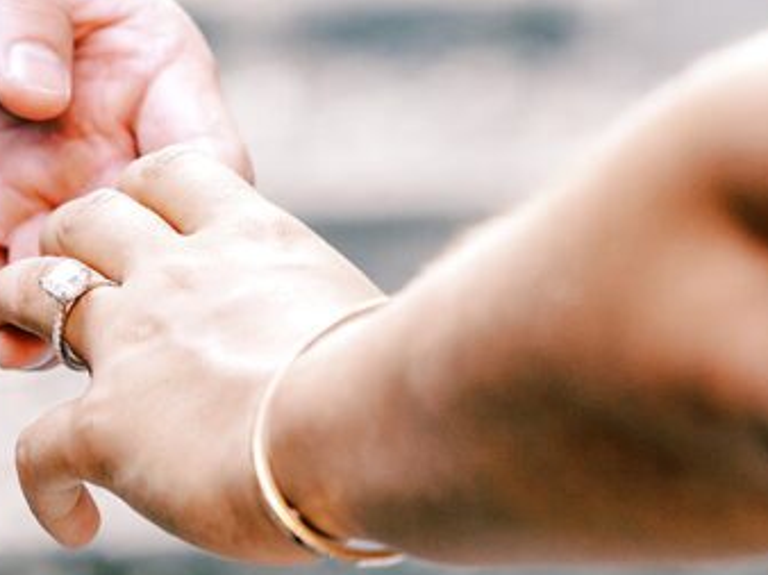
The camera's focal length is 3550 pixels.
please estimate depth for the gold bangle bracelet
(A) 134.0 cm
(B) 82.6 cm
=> (B) 82.6 cm
